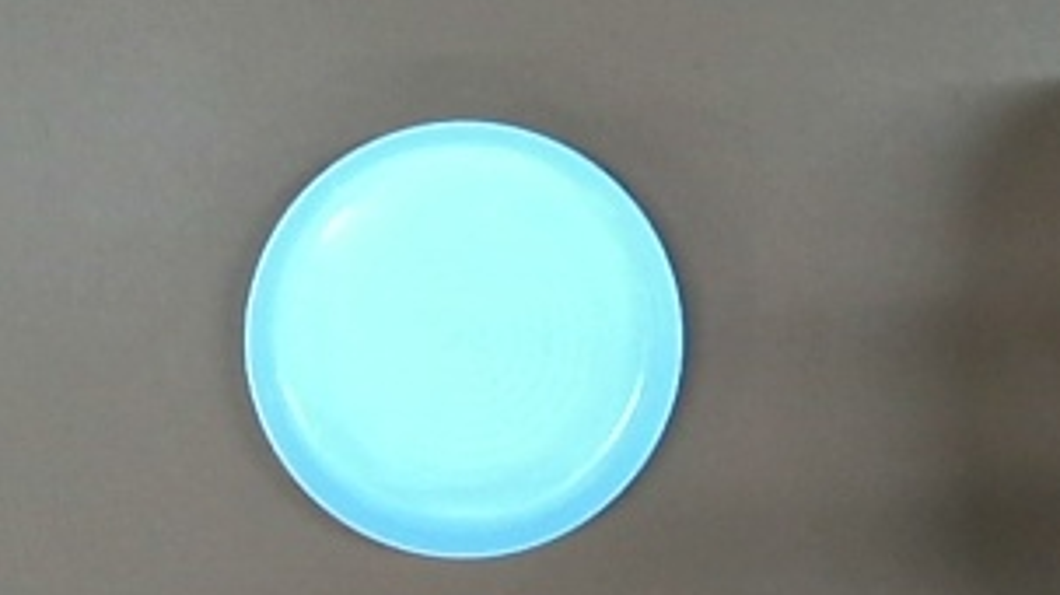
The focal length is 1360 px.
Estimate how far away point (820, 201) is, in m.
0.589
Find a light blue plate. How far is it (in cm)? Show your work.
Position in the image: (463, 299)
Edges: (246, 339), (683, 339)
Span in the image = 683 - 246 = 437 px
Actual span ≈ 18.6 cm
Distance = focal length · actual span / span in the image = 1360 · 18.6 / 437 = 57.9 cm
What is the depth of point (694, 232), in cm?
58.8
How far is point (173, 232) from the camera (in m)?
0.579
